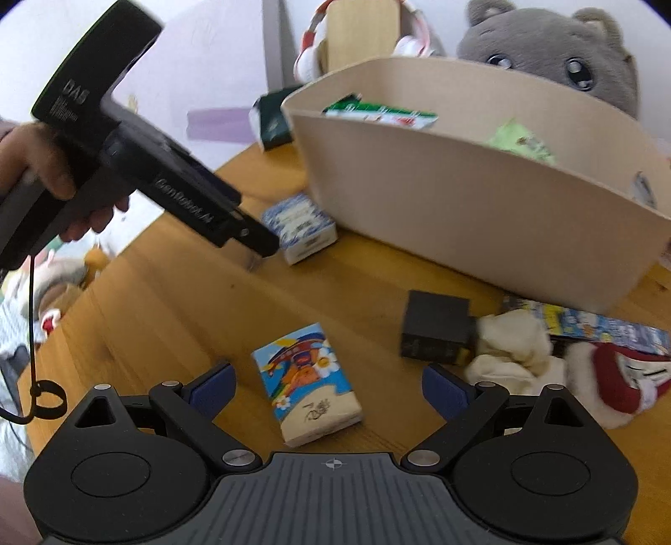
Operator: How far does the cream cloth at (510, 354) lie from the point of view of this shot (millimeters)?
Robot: Roughly 149 millimeters from the viewpoint.
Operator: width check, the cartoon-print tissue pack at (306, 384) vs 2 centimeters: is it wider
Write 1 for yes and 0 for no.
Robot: 1
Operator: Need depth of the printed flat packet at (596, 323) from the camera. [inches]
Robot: Its depth is about 6.2 inches.
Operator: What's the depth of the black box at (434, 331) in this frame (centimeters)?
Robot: 17.2 centimeters or so.
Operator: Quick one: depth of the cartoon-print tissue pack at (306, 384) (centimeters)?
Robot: About 17.8 centimeters.
